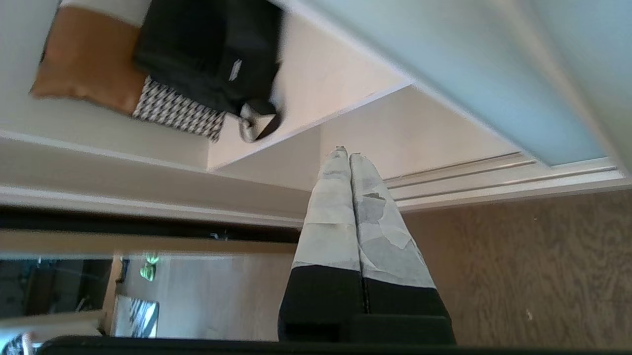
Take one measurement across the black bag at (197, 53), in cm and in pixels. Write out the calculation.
Real size ≈ 30.5 cm
Opposite edges: (135, 50), (276, 59)
Size in the image = √((276 − 135)² + (59 − 50)²) = 141 px
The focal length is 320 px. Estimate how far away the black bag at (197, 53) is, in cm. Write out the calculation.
Depth = focal length × real size / size in the image = 320 × 30.5 / 141 = 69.2 cm
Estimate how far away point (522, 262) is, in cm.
76.9
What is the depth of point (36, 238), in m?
0.767
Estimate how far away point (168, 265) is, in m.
2.670
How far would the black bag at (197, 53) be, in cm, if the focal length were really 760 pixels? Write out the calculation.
Depth = focal length × real size / size in the image = 760 × 30.5 / 141 = 164.4 cm
